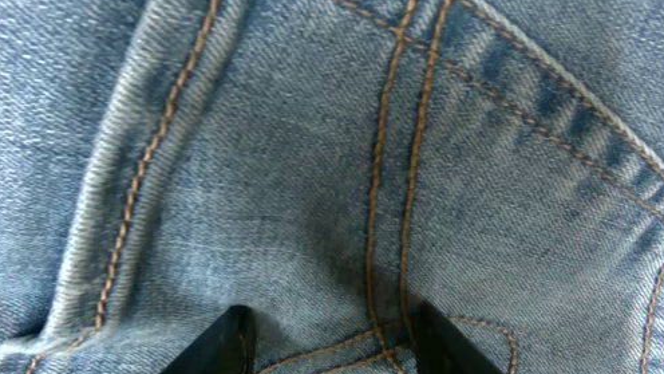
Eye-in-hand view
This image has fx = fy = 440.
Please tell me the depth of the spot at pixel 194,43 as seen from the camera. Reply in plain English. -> I'd estimate 7.5cm.
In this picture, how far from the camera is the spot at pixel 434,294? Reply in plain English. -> I'd say 9.9cm.
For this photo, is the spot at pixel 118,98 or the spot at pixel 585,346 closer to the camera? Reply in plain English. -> Pretty sure it's the spot at pixel 118,98.
